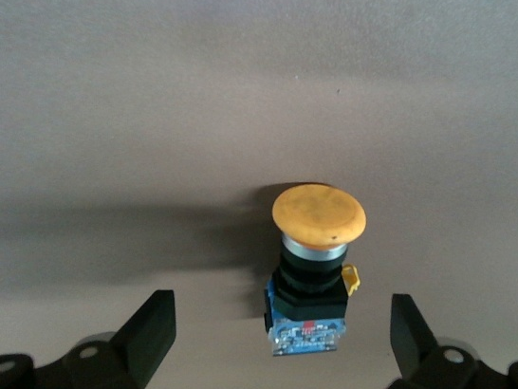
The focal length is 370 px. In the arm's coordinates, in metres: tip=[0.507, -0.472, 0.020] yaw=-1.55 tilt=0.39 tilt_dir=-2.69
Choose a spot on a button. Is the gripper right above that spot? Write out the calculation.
Button: at (311, 278)
Where the gripper would land: (283, 313)
Gap right in the picture ≈ 0.012 m
Gap up in the picture ≈ 0.020 m
Picture right, in the arm's axes = (cos(yaw), sin(yaw)) = (cos(-1.55), sin(-1.55)) = (0.021, -1.000)
Picture up, in the arm's axes = (-sin(yaw), cos(yaw)) = (1.000, 0.021)
Move = gap right · picture right + gap up · picture up = 0.012 · (0.021, -1.000) + 0.020 · (1.000, 0.021) = (0.020, -0.012) m
New position = tip + move = (0.507, -0.472) + (0.020, -0.012) = (0.527, -0.484) m
Length of the move = √(0.020² + (-0.012)²) = 0.023 m
Lined up (within 0.02 m)? 0.023 ≥ 0.02, so no
